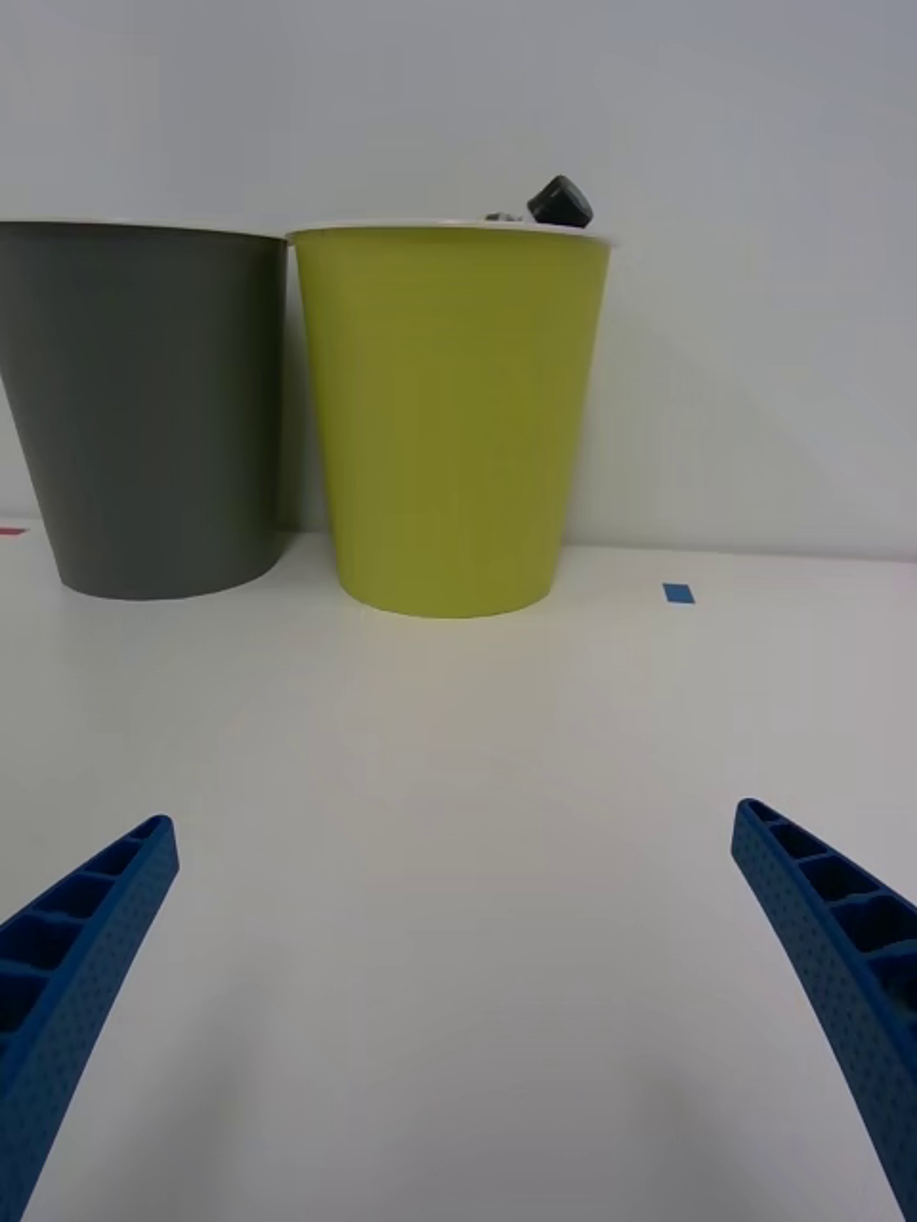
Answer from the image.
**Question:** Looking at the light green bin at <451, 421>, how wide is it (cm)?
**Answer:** roughly 17cm

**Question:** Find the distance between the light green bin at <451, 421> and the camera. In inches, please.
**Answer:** roughly 17in

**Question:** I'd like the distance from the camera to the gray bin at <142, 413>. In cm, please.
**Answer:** roughly 45cm

